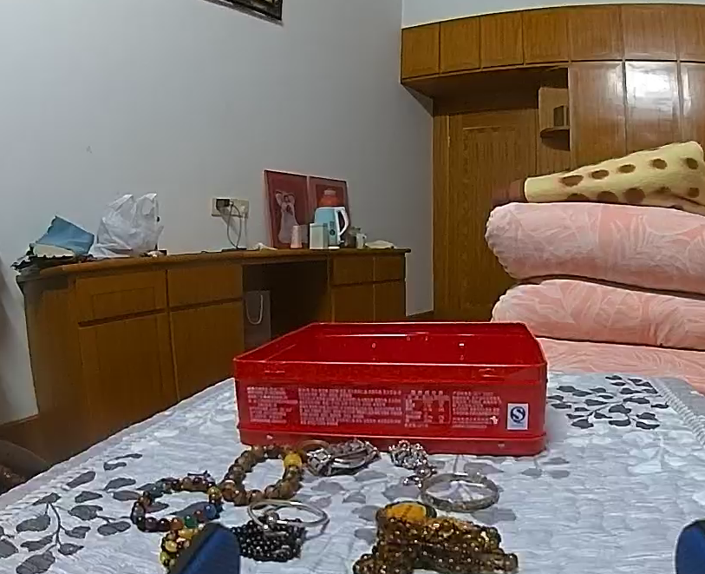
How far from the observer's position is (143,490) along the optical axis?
327 millimetres

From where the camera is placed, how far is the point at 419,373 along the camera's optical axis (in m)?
0.374

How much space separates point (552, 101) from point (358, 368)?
372.1 centimetres

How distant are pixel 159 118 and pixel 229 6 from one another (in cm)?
77.9

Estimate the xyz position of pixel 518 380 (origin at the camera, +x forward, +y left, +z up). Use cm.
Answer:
(35.8, -11.6, -6.5)

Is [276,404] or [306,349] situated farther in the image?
[306,349]

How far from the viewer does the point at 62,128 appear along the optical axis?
186.7cm

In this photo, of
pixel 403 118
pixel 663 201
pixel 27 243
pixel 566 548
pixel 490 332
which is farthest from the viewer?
pixel 403 118

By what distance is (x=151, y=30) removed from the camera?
2163 millimetres

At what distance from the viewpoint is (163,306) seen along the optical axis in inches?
71.41

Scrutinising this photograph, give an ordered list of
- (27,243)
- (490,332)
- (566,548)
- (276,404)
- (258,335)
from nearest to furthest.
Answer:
(566,548) < (276,404) < (490,332) < (27,243) < (258,335)

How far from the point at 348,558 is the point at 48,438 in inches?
77.47

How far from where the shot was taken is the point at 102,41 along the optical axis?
195.8cm

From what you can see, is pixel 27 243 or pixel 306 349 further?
pixel 27 243

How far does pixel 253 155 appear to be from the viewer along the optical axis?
9.143ft

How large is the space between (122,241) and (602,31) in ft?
10.582

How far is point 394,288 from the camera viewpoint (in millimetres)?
3115

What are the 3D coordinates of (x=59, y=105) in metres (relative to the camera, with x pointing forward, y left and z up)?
(1.838, 1.204, 0.766)

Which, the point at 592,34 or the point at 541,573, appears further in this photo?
the point at 592,34

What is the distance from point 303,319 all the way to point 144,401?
105.2 centimetres

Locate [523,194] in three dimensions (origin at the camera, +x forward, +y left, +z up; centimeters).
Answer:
(121.9, -39.7, 23.0)

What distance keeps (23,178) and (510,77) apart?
3278 mm

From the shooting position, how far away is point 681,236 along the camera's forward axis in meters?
0.956
